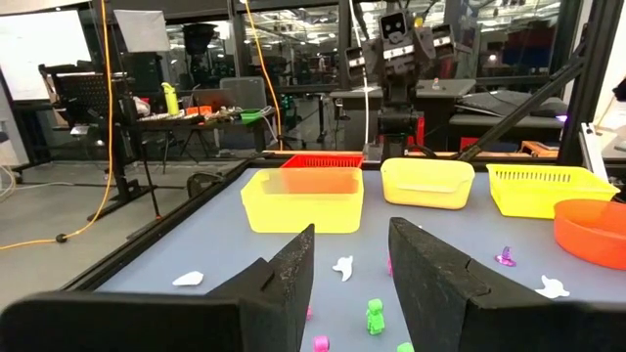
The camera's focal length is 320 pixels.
1. If the end effector should aim straight at the white ghost located at (x=555, y=286), what in-plane move is needed (metres)? Tell me briefly.
Adjust 0.243 metres to the right and 0.165 metres down.
2. From the fingertips, how far forward (along the gripper axis) is the white ghost located at (x=555, y=286) (metres)? Tell me briefly.
Approx. 0.177 metres.
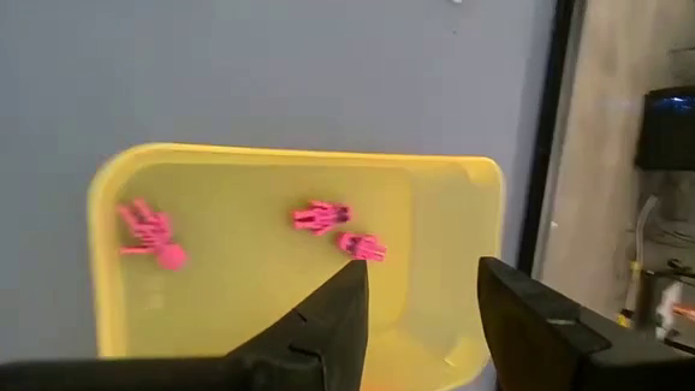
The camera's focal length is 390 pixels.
3. From the fingertips, how far forward (along the gripper axis) is the yellow tray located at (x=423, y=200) (metres)? Tell me briefly.
Approx. 0.150 metres.
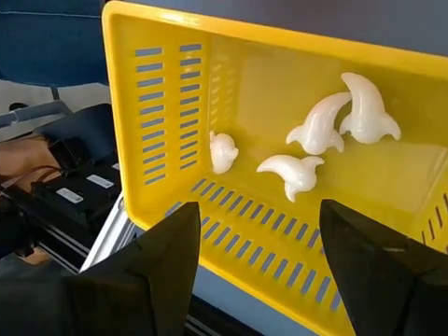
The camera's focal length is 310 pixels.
4. From the fingertips, how far forward (along the gripper axis) is the yellow tray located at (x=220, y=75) (metres)? Tell me briefly.
Approx. 0.075 metres.
